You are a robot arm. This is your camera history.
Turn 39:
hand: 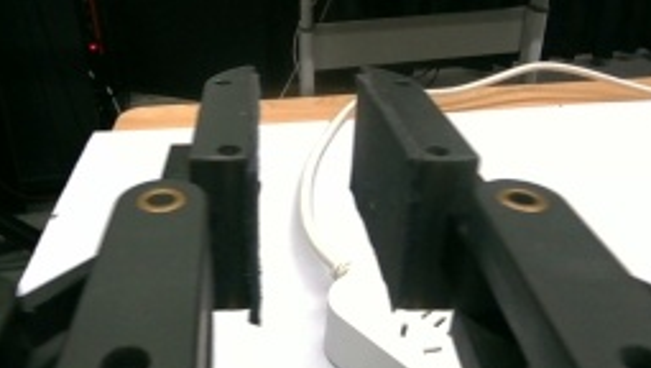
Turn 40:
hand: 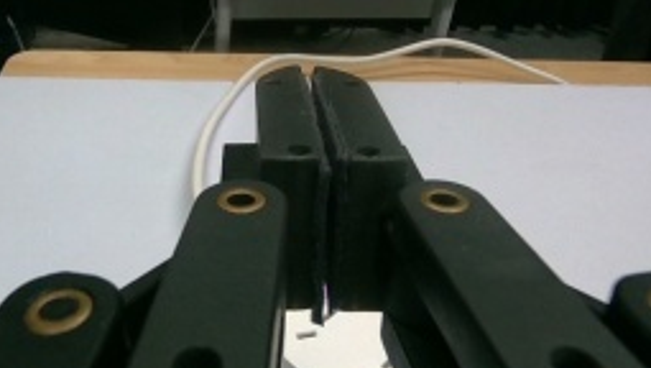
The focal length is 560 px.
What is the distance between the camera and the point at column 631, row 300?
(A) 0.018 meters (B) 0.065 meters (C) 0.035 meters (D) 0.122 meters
B

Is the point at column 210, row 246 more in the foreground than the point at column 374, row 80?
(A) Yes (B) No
A

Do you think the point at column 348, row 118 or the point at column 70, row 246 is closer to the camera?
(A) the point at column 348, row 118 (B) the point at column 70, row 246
A

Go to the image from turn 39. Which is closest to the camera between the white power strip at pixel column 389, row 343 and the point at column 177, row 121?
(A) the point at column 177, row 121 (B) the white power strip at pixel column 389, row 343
B

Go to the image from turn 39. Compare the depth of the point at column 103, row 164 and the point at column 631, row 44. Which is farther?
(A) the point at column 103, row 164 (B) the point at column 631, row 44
B

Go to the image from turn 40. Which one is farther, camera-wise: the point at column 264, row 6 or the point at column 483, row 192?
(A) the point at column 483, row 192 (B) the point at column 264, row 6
B

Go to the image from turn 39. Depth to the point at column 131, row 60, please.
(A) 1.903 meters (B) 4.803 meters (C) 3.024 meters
A

